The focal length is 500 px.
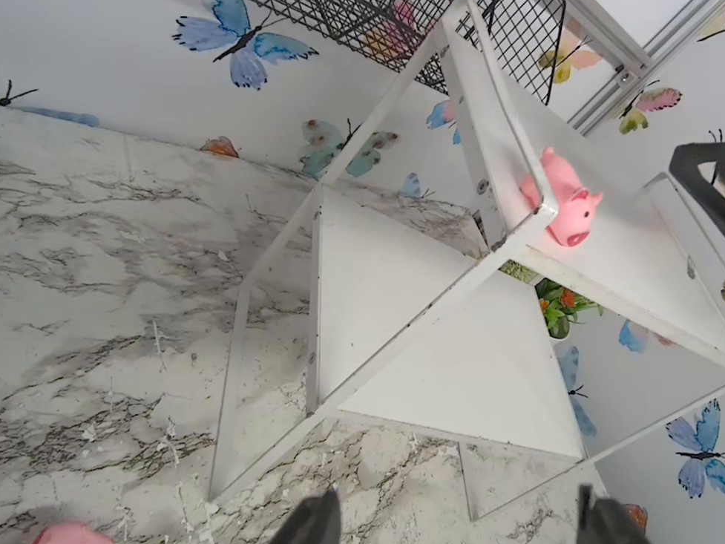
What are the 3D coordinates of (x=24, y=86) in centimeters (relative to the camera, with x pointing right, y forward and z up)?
(-30.0, 51.2, 16.2)

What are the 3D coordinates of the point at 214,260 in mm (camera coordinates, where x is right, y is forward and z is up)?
(-148, 559, 14)

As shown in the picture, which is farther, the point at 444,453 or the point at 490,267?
the point at 444,453

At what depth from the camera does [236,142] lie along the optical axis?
640 mm

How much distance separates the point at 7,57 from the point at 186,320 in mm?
260

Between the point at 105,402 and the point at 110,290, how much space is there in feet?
0.310

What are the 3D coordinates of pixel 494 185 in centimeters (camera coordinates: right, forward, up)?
(6.6, 23.6, 4.0)

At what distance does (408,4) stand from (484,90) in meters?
0.272

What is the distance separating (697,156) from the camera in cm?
22.4

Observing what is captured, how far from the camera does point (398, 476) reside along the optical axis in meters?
0.543

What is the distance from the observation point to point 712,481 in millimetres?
669

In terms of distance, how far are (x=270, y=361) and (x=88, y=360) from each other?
15.2 centimetres

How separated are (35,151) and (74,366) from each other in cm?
20.3

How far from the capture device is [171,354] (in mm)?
481

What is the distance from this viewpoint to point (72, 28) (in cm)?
47.8

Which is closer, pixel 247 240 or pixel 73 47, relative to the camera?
pixel 73 47

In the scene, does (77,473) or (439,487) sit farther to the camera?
(439,487)

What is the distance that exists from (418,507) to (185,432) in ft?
0.797

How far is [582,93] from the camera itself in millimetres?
750

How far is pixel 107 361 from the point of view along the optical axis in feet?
1.474

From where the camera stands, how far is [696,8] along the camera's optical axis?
63.6 cm

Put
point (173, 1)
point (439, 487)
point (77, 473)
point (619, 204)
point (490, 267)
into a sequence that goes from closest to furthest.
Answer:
point (490, 267), point (619, 204), point (77, 473), point (173, 1), point (439, 487)

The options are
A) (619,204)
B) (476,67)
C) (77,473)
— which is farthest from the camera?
(77,473)
